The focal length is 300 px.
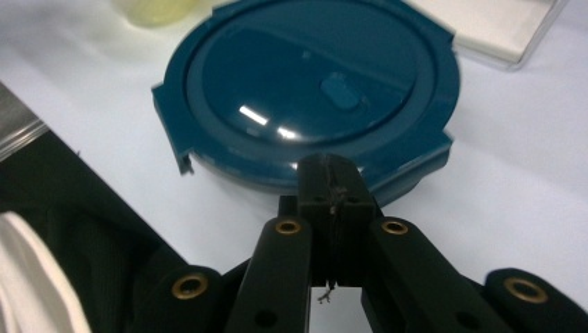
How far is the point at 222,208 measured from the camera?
0.609 ft

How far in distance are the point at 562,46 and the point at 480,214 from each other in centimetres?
18.1

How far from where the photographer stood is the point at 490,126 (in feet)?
0.67

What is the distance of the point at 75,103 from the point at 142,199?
0.12 meters

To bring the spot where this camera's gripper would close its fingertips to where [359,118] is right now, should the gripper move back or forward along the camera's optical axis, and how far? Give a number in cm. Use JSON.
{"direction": "forward", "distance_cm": 2.2}

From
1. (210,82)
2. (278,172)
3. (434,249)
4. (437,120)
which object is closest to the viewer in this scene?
(434,249)

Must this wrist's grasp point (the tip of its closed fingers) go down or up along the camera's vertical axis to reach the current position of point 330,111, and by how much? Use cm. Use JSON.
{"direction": "up", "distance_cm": 2.9}

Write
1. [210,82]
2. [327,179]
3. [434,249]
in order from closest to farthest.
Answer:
[434,249] < [327,179] < [210,82]

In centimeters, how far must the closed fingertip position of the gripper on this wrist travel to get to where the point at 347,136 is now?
2.4

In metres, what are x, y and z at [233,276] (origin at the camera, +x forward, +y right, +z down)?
(0.064, -0.013, 0.024)

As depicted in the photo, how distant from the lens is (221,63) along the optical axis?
0.519ft

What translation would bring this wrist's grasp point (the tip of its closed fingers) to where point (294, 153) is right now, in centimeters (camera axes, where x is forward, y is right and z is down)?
(0.6, -0.8, -1.2)

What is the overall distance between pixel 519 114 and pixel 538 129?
0.052 feet

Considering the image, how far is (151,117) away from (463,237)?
227 millimetres

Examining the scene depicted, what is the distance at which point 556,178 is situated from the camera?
7.05 inches

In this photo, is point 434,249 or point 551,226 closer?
point 434,249

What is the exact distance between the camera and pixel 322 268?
0.256 feet

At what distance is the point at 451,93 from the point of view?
0.14 m

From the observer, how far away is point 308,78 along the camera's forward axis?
0.14 meters

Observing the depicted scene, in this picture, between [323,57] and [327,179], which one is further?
[323,57]

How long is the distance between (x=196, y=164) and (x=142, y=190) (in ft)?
0.13

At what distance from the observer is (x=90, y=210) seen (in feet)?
0.65

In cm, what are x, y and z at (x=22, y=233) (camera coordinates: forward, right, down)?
(18.3, -16.6, 4.1)

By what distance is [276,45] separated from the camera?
16.1cm

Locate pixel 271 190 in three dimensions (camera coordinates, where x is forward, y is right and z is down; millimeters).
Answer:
(118, -9, 10)

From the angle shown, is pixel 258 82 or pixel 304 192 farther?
pixel 258 82

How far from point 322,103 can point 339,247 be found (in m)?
0.07
